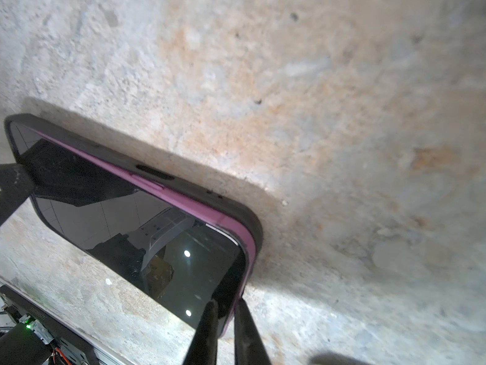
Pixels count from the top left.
[INFO] shift to point the jaws at the black phone case at column 124, row 161: Left by 1.7 inches, up by 2.3 inches.
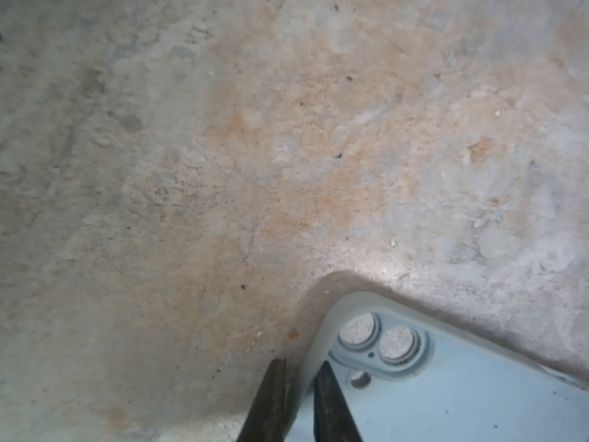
[INFO] shift to point the jaws at the light blue phone case at column 459, row 387: Right by 2.7 inches, down by 0.6 inches.
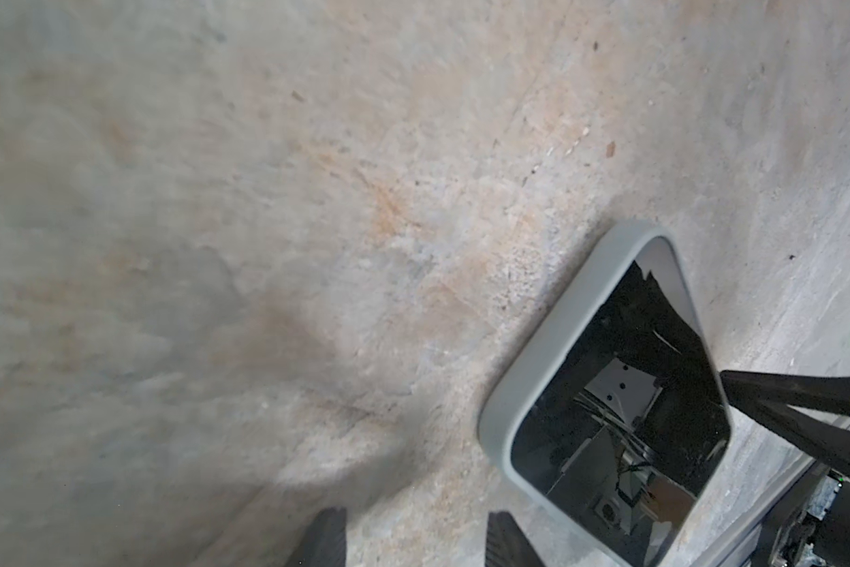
[INFO] shift to point the jaws at the pale grey rubbery case at column 561, row 330: Right by 1.5 inches, up by 0.9 inches.
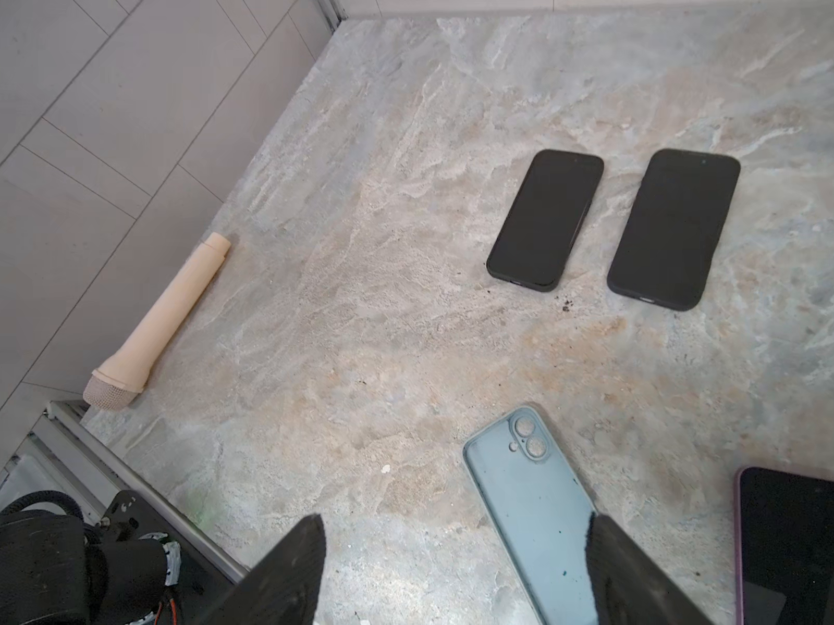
[INFO] shift to point the jaws at the purple phone at column 811, row 546: Right by 9.2 inches, down by 4.8 inches.
